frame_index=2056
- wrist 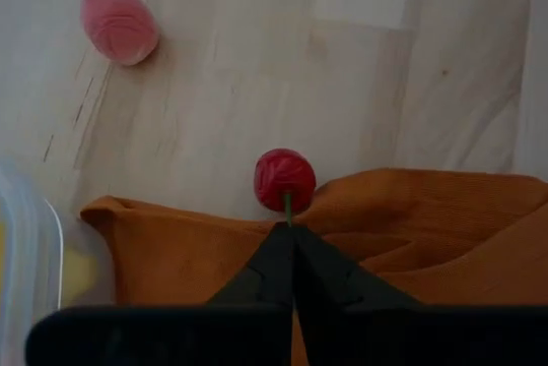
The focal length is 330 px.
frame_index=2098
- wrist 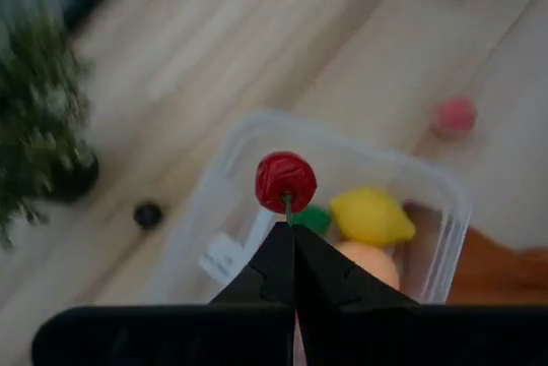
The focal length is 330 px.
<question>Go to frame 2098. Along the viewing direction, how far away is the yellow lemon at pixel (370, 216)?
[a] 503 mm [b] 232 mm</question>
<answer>[b] 232 mm</answer>
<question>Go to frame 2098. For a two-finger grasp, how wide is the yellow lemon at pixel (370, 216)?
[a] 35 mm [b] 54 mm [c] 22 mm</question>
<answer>[b] 54 mm</answer>
